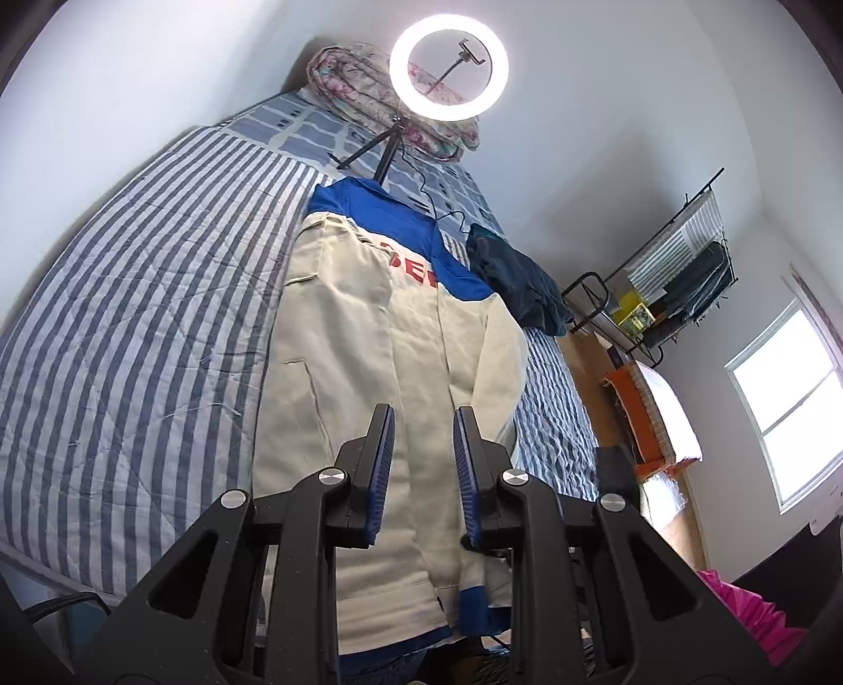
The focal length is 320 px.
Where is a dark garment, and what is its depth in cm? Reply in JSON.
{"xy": [531, 295], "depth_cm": 71.0}
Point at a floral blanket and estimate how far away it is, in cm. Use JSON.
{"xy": [349, 77], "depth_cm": 86.5}
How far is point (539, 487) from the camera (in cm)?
7.2
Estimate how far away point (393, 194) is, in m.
0.78
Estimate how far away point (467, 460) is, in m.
0.09
